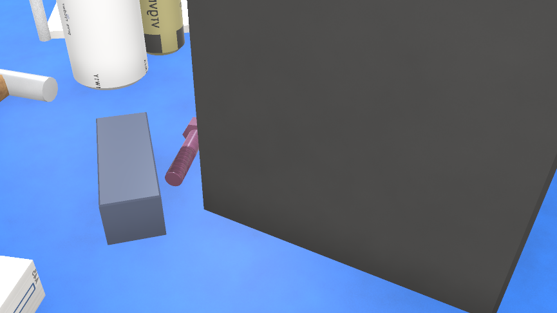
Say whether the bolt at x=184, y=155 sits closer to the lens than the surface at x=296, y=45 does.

No

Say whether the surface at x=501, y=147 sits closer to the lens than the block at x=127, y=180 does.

Yes

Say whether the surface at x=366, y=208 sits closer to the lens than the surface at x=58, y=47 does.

Yes

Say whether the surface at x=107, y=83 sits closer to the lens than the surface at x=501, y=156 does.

No

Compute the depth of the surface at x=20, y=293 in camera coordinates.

Somewhere near 35.0 centimeters.

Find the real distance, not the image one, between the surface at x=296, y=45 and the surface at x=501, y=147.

Approximately 13.2 centimeters.

